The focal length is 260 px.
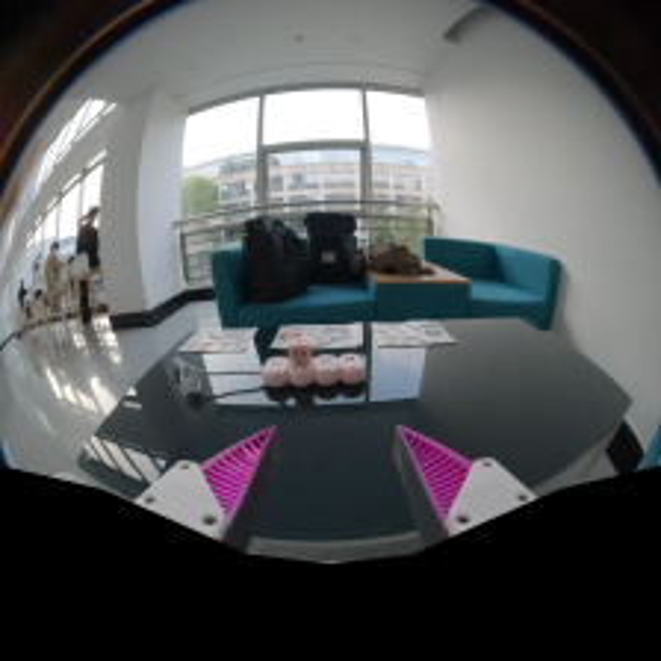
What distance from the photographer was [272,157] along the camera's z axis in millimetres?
2727

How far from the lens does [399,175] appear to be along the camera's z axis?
2.759m

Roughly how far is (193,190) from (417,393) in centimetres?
372.4

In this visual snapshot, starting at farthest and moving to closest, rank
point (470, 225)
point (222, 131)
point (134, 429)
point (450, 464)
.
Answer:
point (222, 131) → point (470, 225) → point (134, 429) → point (450, 464)

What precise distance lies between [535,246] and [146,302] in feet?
11.561

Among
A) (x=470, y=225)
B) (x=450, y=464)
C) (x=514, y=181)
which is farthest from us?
(x=470, y=225)

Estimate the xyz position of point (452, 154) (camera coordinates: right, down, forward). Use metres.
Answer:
(1.292, -1.854, 2.026)

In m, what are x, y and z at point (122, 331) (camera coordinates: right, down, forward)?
(-2.413, 0.027, 2.240)

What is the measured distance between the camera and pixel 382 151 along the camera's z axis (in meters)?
2.645

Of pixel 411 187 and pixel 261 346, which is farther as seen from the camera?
pixel 411 187

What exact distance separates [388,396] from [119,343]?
8.869 ft

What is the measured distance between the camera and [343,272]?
1430mm

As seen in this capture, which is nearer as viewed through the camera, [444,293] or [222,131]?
[444,293]

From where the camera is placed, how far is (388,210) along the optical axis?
114.40 inches

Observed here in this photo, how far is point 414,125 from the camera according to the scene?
2.454 metres

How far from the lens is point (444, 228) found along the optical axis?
263.7cm

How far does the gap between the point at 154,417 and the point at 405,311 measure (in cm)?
100.0

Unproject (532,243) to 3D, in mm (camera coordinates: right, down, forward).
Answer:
(1335, -571, 1233)

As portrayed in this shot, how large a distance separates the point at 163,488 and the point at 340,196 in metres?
3.354

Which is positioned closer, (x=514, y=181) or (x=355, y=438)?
(x=355, y=438)

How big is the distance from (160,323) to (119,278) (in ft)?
2.554

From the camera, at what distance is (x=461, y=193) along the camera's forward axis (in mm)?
2067

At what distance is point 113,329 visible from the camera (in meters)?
2.328
